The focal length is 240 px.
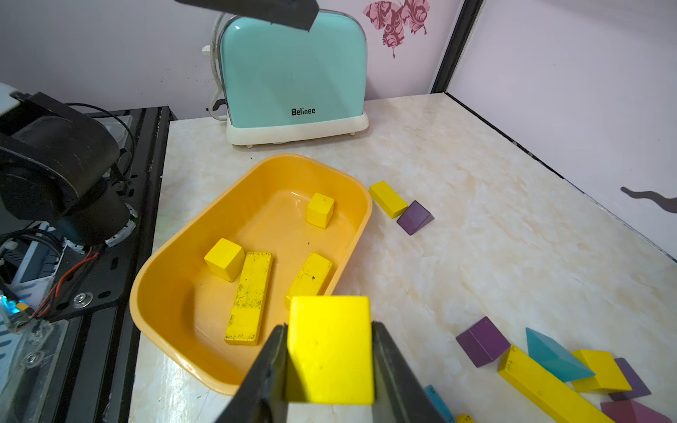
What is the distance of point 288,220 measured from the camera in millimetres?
338

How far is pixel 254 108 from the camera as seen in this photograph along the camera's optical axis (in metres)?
0.40

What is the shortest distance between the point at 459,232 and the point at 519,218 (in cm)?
11.8

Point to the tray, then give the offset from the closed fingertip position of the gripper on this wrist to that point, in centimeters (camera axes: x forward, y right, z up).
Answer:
(146, 293), offset (11.4, -16.2, -2.3)

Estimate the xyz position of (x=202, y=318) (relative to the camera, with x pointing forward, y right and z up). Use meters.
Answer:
(0.250, -0.134, -0.113)

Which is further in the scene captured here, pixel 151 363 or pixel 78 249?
pixel 78 249

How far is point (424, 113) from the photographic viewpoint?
0.59 m

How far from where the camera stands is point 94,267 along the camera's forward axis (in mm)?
266

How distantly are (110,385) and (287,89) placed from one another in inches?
15.62

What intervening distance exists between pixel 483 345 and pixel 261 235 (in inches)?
10.70

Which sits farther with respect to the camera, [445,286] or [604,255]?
[604,255]

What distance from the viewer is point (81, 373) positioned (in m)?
0.21

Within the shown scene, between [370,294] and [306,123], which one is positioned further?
[306,123]

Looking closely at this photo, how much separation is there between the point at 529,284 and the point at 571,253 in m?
0.10

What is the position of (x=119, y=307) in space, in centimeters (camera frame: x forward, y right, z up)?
(25.0, -22.2, -10.3)

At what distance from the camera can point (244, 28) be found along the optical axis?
0.33 m

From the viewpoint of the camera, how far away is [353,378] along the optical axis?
7.7cm

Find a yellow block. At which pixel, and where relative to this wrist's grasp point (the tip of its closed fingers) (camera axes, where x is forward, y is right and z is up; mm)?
(330,352), offset (-15, 0, 4)

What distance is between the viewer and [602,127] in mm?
428
